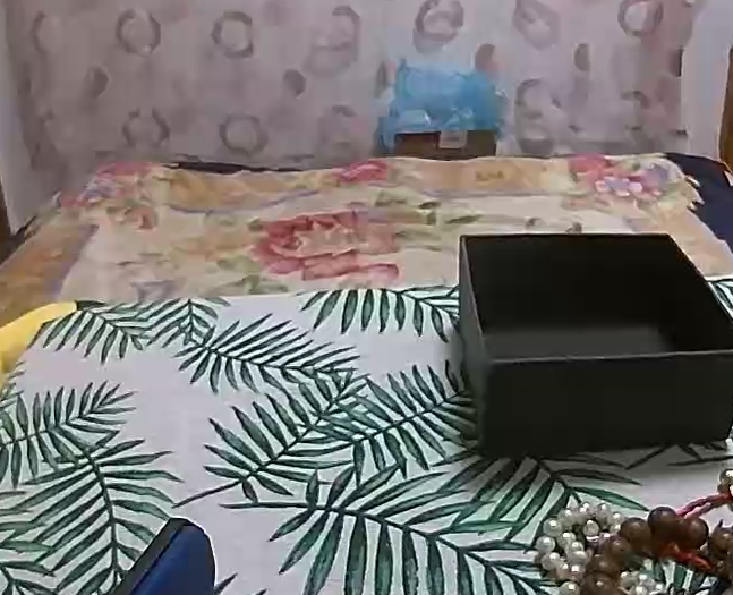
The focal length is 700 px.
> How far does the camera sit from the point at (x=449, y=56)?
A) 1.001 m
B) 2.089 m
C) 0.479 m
B
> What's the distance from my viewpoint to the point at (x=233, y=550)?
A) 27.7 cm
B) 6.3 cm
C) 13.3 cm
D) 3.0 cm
A
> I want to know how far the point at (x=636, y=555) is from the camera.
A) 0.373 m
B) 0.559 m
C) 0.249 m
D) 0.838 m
C
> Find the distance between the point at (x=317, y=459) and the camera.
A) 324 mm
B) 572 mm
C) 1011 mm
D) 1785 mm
A
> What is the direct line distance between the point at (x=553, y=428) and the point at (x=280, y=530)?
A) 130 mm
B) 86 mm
A
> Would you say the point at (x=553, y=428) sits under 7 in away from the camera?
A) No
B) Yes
A
